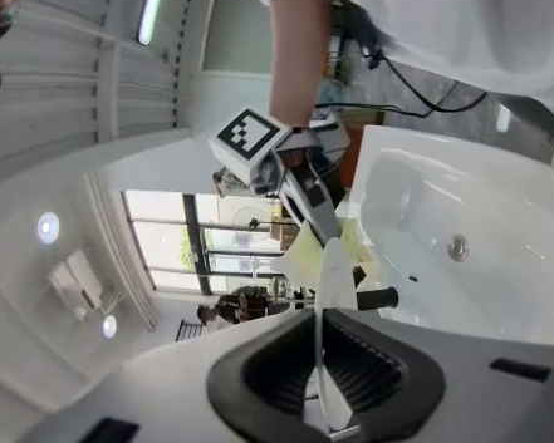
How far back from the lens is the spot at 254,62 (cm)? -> About 282.5 cm
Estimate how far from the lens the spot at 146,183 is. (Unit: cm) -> About 367.6 cm
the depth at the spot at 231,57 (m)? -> About 2.778 m
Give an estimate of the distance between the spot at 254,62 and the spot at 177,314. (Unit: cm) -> About 690.7 cm
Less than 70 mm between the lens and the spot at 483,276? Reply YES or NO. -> NO
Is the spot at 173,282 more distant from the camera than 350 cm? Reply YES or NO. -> YES
